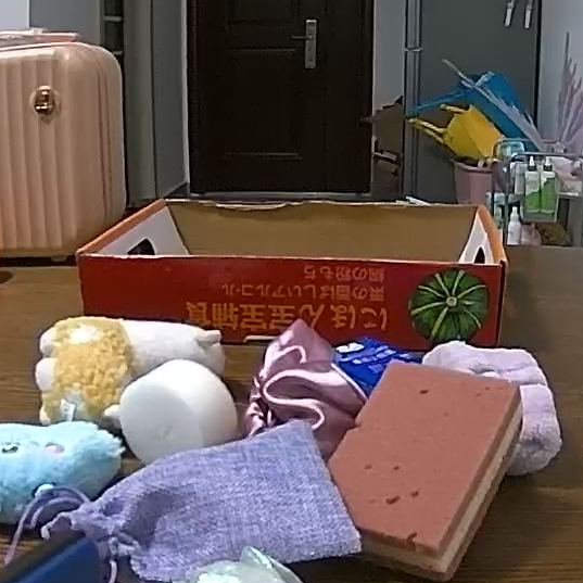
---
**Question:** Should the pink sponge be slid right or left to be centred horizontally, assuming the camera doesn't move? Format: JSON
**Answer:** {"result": "left"}

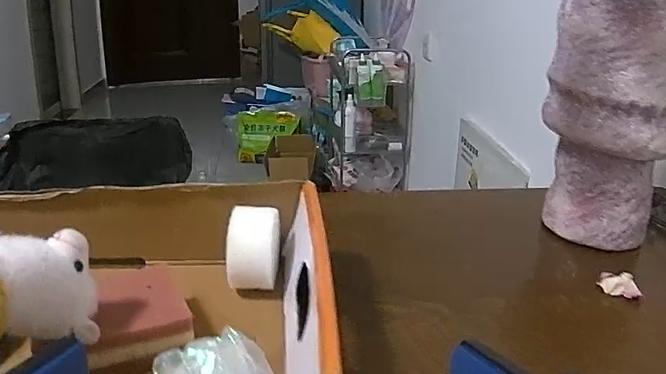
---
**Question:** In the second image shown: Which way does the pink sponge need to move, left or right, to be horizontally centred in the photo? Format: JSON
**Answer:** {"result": "right"}

